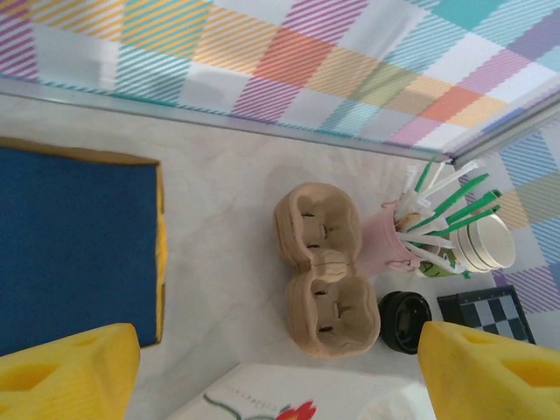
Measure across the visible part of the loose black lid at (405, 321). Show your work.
Actual span ~ 8.8 cm
Edges: (405, 291), (405, 353)
Span in pixels = 353 - 291 = 62 px
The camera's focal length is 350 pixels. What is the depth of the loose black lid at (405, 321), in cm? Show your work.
Depth = focal length * actual span / span in pixels = 350 * 8.8 / 62 = 49.7 cm
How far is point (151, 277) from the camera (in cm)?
36.8
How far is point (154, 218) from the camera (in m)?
0.39
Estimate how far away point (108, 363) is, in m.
0.08
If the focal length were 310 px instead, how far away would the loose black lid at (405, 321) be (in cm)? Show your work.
Depth = focal length * actual span / span in pixels = 310 * 8.8 / 62 = 44.0 cm
